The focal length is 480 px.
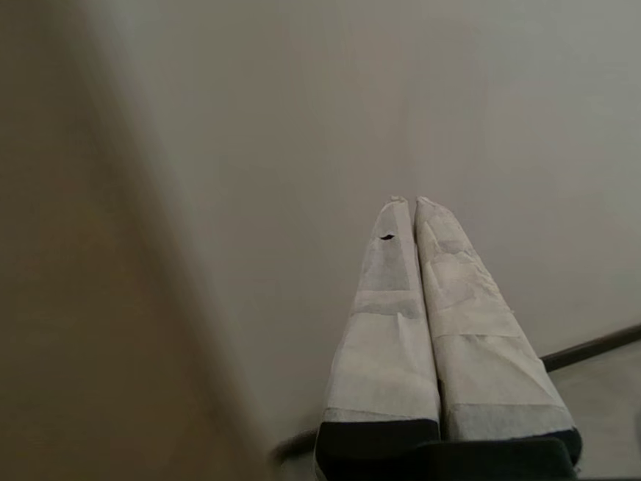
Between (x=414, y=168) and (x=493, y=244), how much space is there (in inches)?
7.31

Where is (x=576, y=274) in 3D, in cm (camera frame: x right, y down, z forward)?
(39.3, 5.3, 70.0)

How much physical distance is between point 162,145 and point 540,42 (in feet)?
1.170

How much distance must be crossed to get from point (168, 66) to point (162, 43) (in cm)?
1.7

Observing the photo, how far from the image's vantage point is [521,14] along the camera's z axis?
413 millimetres

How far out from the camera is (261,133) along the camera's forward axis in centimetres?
42.8

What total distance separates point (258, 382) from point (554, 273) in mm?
450

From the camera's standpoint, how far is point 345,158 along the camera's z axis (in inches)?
18.26

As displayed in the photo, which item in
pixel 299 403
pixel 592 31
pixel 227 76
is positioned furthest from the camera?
pixel 299 403

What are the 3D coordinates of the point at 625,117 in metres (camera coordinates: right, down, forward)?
(0.352, -0.143, 0.520)

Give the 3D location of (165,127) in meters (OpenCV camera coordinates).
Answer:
(-0.122, -0.090, 0.398)

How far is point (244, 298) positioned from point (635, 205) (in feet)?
1.777

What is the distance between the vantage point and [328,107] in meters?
0.426

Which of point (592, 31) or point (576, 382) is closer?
point (592, 31)

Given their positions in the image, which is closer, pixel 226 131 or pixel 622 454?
pixel 226 131

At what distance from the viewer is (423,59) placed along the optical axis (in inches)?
16.47

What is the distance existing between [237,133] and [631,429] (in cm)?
79.8

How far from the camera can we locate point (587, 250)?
66.7cm

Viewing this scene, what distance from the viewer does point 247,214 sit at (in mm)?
478

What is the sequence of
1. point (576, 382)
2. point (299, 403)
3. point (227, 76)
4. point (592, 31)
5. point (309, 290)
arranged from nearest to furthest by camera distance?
point (227, 76) → point (592, 31) → point (309, 290) → point (299, 403) → point (576, 382)

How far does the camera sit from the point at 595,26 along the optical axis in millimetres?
438

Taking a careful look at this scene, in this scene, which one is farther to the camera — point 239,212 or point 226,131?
point 239,212

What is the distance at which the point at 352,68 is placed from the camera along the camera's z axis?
16.09 inches
